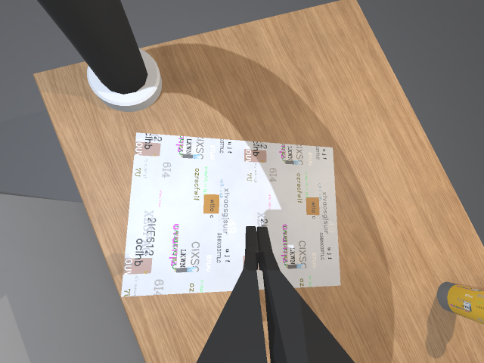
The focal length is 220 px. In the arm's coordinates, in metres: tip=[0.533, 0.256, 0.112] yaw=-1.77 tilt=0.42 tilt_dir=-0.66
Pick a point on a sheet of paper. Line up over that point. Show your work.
Sheet of paper: at (215, 207)
Spot straight below the gripper: (232, 226)
Error right in the image ≈ -0.026 m
Error up in the image ≈ 0.025 m
Image right, in the arm's axes = (cos(yaw), sin(yaw)) = (cos(-1.77), sin(-1.77)) = (-0.198, -0.980)
Image up, in the arm's axes = (-sin(yaw), cos(yaw)) = (0.980, -0.198)
Move = error right * image right + error up * image up = -0.026 * (-0.198, -0.980) + 0.025 * (0.980, -0.198) = (0.030, 0.021) m
New position = tip + move = (0.533, 0.256) + (0.030, 0.021) = (0.563, 0.277) m
Distance to move = sqrt(0.030^2 + 0.021^2) = 0.037 m
Already lined up (within 0.02 m)? 0.037 >= 0.02, so no
